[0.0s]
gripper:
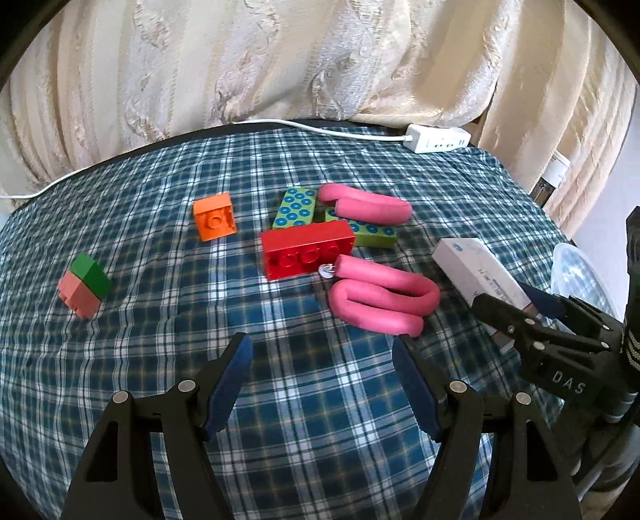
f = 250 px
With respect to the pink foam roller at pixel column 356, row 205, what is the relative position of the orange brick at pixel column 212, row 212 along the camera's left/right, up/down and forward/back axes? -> 0.116m to the left / 0.008m down / 0.018m back
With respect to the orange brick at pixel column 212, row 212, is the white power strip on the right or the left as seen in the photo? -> right
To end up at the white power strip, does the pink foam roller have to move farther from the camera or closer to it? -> farther
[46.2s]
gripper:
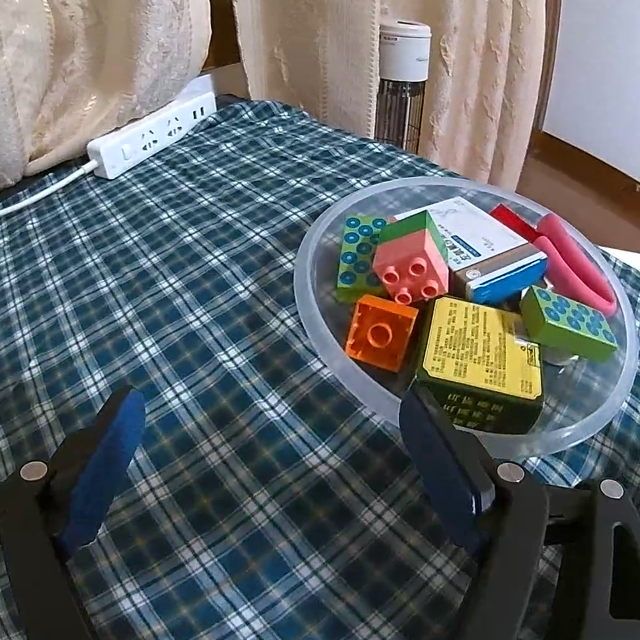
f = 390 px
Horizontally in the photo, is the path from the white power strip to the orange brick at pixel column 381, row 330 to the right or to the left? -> right
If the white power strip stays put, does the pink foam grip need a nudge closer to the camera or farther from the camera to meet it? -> farther
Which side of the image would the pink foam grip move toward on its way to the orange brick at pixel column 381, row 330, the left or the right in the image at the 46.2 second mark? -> left
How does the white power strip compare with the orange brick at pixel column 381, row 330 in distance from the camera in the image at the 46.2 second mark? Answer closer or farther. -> farther
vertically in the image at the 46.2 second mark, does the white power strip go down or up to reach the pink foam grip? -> down
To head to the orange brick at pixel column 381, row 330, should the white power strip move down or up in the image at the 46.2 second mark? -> down
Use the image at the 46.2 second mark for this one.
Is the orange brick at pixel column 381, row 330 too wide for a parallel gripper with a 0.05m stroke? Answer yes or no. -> no
